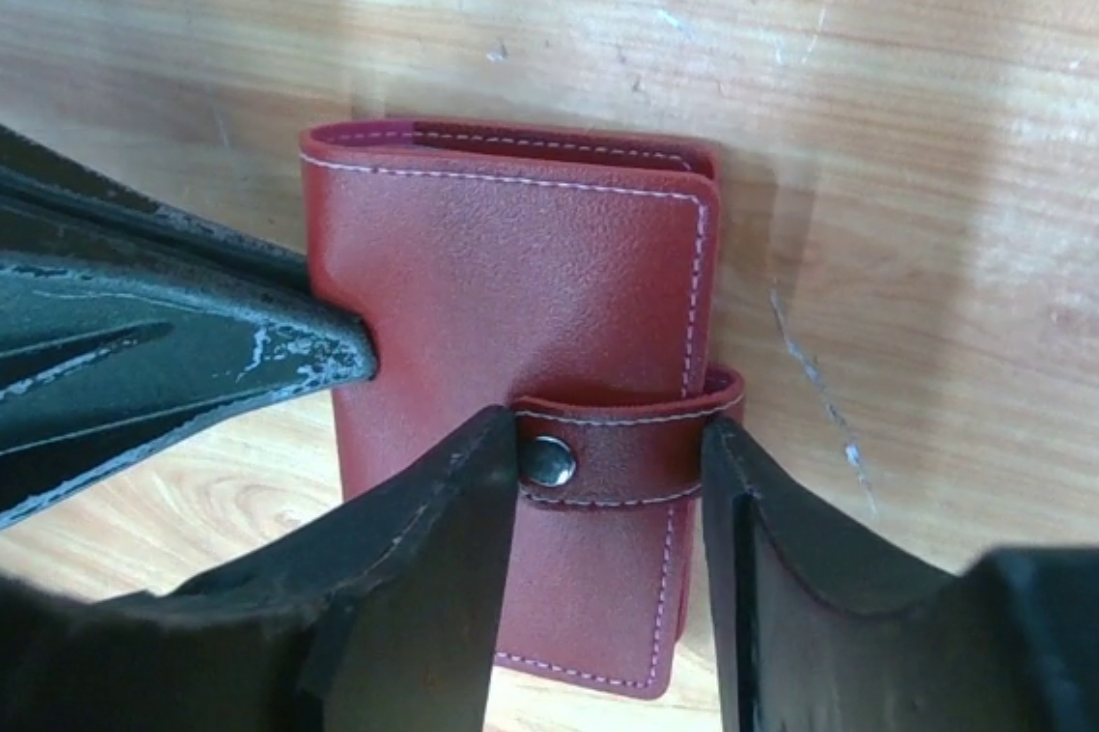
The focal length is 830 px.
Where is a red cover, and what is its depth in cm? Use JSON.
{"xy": [514, 242], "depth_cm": 13.7}
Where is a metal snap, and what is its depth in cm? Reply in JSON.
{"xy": [543, 456], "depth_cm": 14.4}
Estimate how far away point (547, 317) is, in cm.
14.0
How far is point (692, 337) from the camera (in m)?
0.138
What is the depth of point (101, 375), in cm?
14.0
